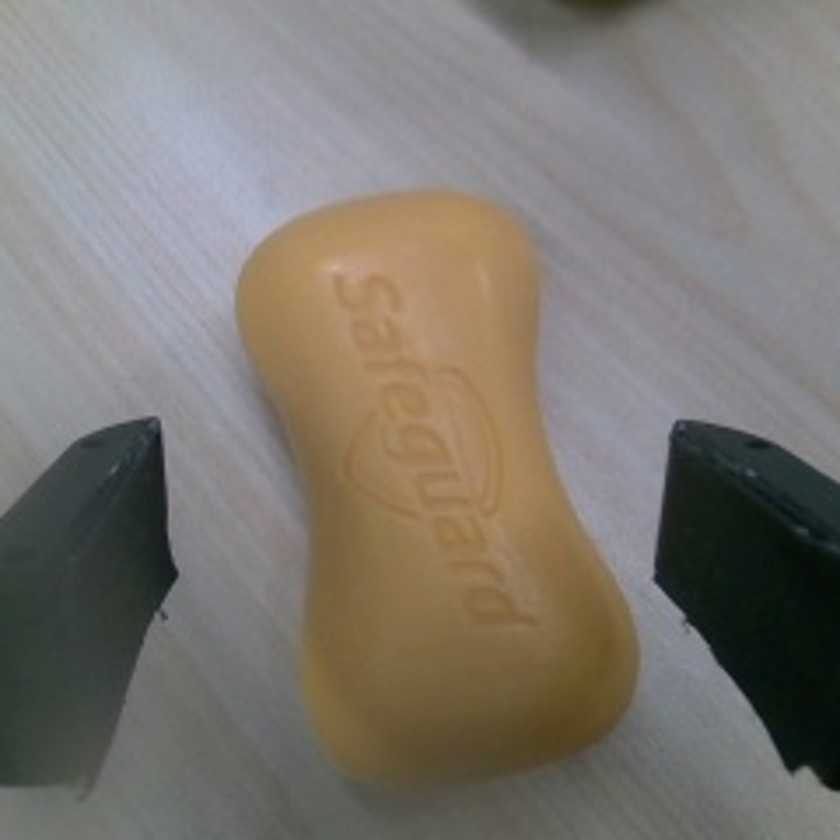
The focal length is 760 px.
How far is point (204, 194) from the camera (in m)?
0.154
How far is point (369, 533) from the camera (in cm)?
11.0
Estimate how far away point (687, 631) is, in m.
0.132
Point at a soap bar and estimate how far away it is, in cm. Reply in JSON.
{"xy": [467, 656], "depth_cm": 10.5}
